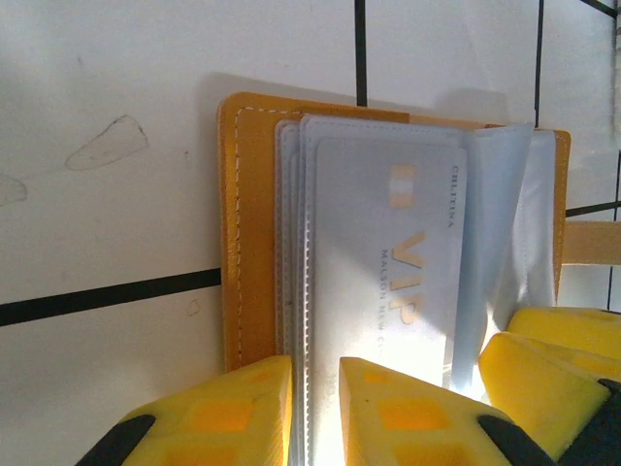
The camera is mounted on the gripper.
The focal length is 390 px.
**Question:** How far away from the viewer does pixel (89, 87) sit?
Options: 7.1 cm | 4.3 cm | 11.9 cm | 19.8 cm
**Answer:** 7.1 cm

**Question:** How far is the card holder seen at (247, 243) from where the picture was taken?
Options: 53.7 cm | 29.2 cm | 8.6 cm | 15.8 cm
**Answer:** 8.6 cm

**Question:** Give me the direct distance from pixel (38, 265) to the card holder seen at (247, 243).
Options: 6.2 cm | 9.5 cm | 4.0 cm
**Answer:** 4.0 cm

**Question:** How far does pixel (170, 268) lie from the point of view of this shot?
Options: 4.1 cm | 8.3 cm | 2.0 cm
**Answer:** 8.3 cm

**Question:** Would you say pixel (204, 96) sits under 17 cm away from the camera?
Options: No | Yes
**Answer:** Yes

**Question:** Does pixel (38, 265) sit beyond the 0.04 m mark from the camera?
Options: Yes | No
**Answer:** Yes

